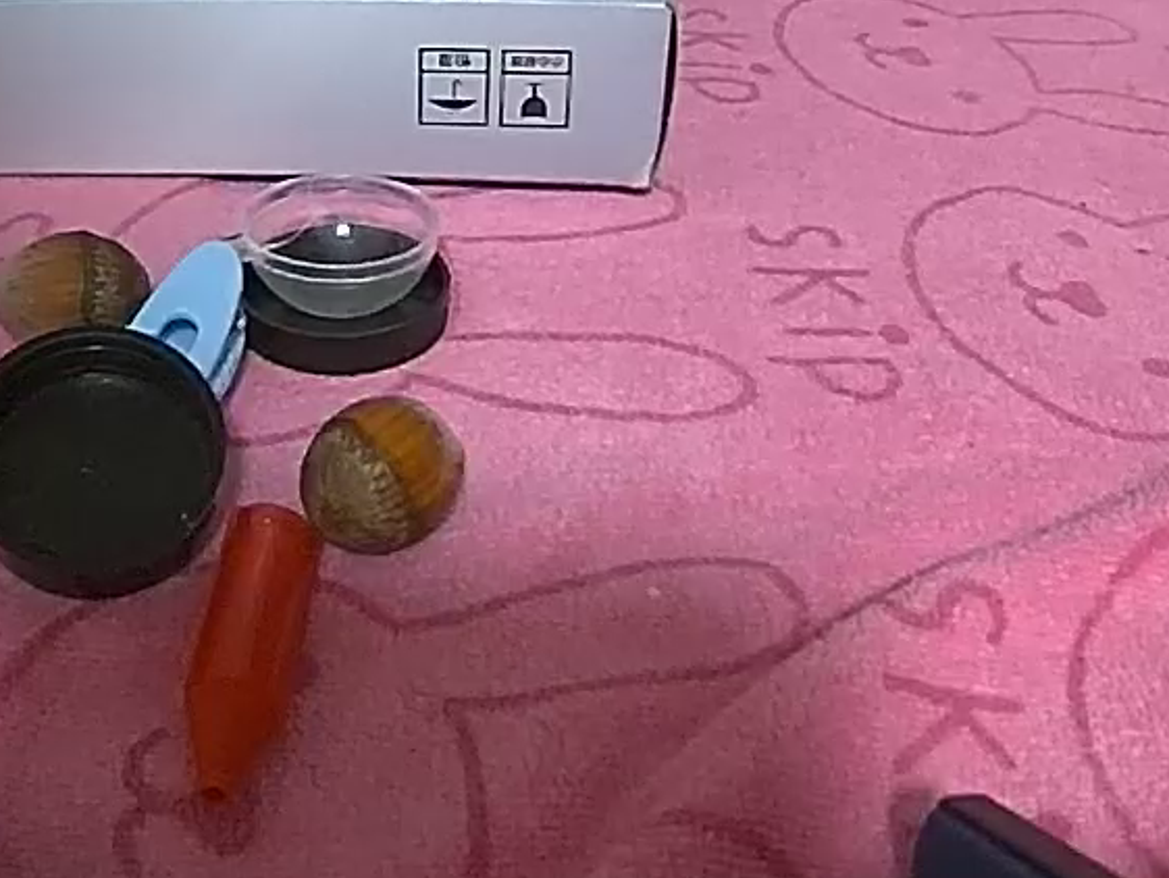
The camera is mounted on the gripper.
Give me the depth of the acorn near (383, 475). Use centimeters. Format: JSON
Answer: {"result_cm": 19.2}
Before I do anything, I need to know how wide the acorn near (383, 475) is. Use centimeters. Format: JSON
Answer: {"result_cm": 2.1}
